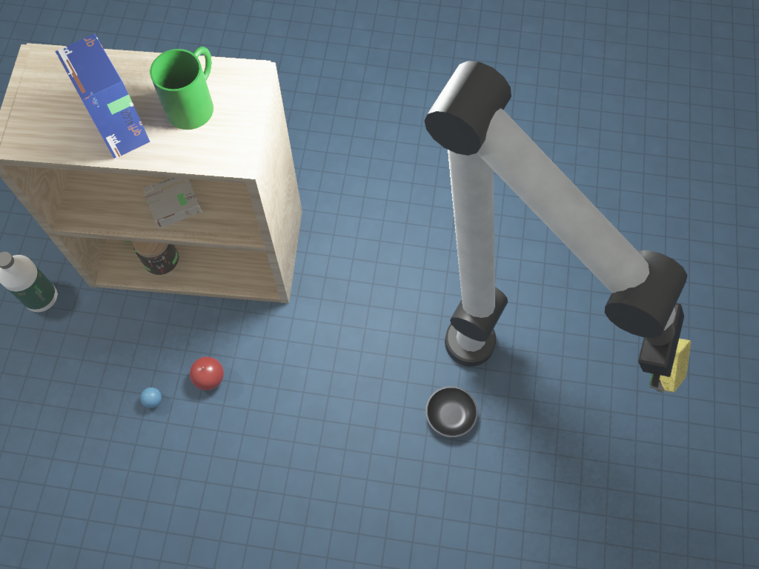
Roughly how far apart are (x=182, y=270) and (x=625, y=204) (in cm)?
95.9

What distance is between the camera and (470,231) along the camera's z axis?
122.7 cm

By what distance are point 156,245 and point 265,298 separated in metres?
0.243

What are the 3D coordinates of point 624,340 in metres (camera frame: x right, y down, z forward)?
(0.498, 0.114, 1.700)

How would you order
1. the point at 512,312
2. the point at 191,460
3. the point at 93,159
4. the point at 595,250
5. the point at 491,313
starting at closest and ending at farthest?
the point at 595,250
the point at 93,159
the point at 491,313
the point at 191,460
the point at 512,312

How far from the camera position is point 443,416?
163.5 cm

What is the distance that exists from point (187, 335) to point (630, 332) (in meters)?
0.947

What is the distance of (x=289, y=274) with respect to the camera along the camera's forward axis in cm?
170.4

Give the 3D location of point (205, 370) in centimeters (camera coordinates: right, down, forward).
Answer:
(-33.5, 16.6, 161.3)

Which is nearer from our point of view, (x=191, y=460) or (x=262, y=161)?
(x=262, y=161)

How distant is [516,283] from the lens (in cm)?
175.0

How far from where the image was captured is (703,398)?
5.420 ft

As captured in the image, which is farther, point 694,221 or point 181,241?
point 694,221

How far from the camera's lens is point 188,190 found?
1509mm

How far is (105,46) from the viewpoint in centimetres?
199.3

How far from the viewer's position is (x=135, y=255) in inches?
69.20

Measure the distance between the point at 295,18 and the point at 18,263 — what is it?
885mm
